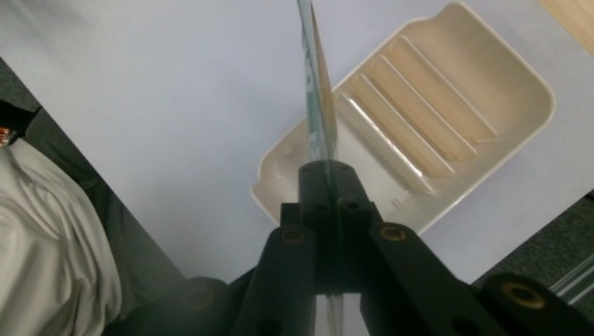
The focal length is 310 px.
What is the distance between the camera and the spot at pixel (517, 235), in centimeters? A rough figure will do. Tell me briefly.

From the viewpoint of this photo, the spot at pixel (517, 235) is 33 cm away.

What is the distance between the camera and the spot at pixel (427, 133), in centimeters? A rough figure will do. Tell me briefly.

From the viewpoint of this photo, the spot at pixel (427, 133) is 31 cm away.

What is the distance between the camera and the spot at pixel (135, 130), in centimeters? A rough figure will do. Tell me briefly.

From the viewpoint of this photo, the spot at pixel (135, 130) is 37 cm away.

